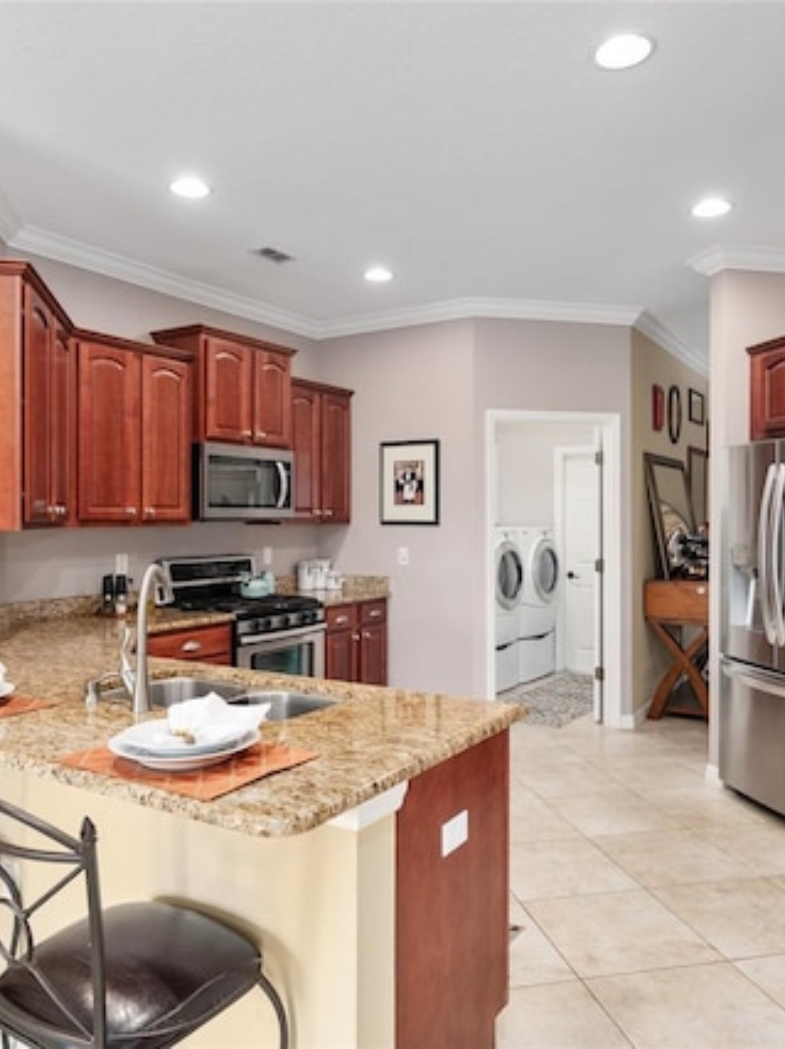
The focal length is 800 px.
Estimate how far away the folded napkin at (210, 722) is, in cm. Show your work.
Edges: (168, 732), (267, 705)
Physical span ~ 20.5 cm
Span in pixels = sqrt((267 - 168)**2 + (732 - 705)**2) = 103 px
Distance = focal length * physical span / span in pixels = 800 * 20.5 / 103 = 159.2 cm
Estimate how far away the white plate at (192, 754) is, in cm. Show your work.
Edges: (108, 748), (259, 742)
Physical span ~ 28.2 cm
Span in pixels = sqrt((259 - 108)**2 + (748 - 742)**2) = 151 px
Distance = focal length * physical span / span in pixels = 800 * 28.2 / 151 = 149.4 cm
